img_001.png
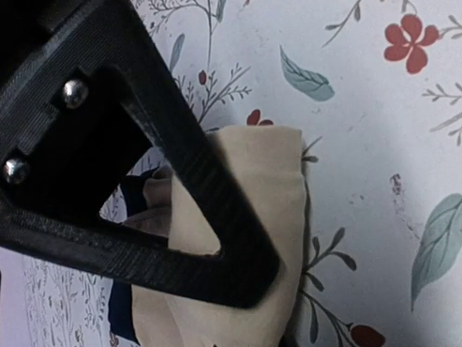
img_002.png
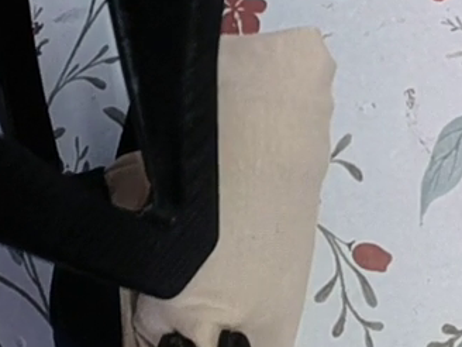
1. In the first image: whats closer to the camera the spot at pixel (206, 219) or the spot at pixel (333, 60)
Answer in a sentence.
The spot at pixel (206, 219) is closer.
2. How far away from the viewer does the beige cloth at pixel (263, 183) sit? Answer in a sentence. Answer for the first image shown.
The beige cloth at pixel (263, 183) sits about 82 millimeters away.
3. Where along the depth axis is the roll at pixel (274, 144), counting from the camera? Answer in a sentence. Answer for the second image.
I'd say 95 millimeters.
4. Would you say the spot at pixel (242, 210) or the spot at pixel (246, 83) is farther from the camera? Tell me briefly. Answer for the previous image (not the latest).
Farther: the spot at pixel (246, 83)
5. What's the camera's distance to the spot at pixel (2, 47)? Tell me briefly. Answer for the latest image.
About 94 millimeters.
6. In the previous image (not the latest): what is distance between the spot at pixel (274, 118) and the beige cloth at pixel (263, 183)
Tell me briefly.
37 millimeters or so.
